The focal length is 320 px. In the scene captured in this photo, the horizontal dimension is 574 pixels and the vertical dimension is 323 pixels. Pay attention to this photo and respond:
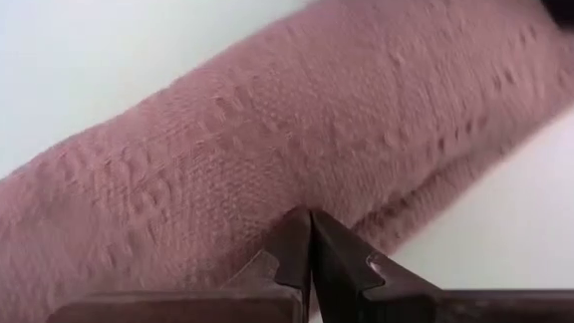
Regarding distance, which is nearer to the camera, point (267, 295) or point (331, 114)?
point (267, 295)

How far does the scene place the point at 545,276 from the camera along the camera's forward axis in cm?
13.8

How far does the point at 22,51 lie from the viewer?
5.84 inches

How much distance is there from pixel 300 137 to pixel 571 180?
134mm

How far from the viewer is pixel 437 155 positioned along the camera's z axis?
0.388 ft

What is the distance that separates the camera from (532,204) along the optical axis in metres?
0.15

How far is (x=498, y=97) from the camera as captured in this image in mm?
126

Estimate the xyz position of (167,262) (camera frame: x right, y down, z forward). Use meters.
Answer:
(-0.038, 0.033, 0.102)

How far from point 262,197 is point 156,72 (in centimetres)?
8.7

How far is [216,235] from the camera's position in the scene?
104 millimetres

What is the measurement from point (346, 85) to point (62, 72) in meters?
0.13

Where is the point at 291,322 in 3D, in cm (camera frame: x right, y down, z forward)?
(0.0, 1.8, 3.5)

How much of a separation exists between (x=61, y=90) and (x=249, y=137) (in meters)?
0.10

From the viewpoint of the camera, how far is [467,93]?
0.12 metres

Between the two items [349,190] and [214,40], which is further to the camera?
[214,40]

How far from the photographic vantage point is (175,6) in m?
0.16
